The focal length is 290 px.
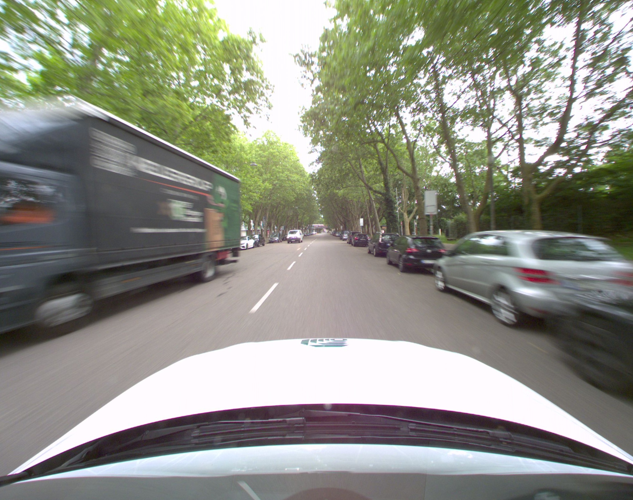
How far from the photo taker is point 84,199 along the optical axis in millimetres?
4980

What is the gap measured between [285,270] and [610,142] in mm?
25261

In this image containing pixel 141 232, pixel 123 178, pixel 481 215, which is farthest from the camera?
pixel 481 215

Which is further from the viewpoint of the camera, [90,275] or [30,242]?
[90,275]

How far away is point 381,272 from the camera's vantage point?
35.3 ft

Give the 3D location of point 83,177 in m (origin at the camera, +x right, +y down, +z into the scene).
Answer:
(-4.16, -1.29, 5.09)

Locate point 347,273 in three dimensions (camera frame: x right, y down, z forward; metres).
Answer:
(1.13, 0.82, 10.29)

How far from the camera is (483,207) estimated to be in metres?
24.8

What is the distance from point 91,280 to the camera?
16.7ft

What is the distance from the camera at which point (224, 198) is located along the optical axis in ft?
34.4

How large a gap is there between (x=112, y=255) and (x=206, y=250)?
346 cm

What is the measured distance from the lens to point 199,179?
861 cm

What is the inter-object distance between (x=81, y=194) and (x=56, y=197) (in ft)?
1.71

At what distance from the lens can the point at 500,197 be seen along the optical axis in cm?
2415

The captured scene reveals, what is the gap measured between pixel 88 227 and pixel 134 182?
1376 mm

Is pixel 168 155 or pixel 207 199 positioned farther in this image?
pixel 207 199

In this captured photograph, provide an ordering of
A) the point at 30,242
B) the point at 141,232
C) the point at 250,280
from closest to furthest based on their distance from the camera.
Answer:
the point at 30,242, the point at 141,232, the point at 250,280

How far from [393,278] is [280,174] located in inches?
1406

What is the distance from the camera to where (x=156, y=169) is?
21.7 feet

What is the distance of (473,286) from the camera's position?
5.86m

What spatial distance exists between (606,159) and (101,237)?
26874mm

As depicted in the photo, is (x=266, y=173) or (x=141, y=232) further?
(x=266, y=173)

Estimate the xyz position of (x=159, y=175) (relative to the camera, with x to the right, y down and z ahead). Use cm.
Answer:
(-374, -176, 678)
